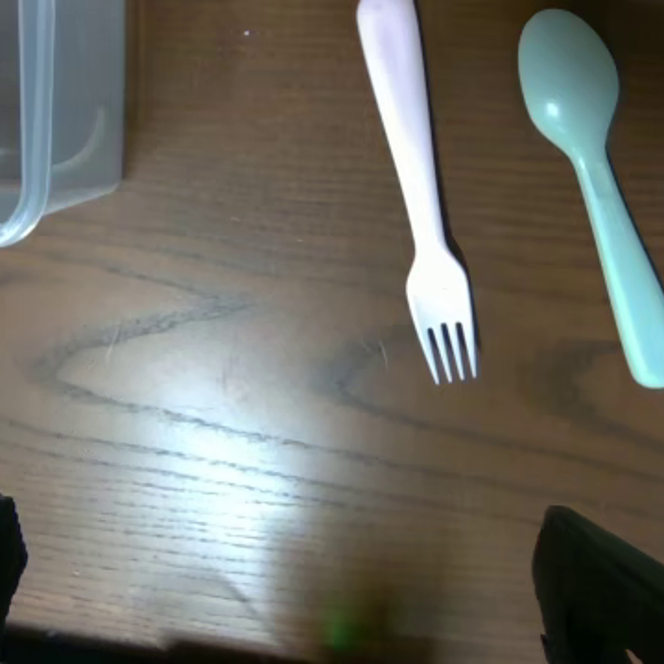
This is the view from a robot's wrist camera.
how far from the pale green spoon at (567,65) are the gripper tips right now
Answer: 21.5 centimetres
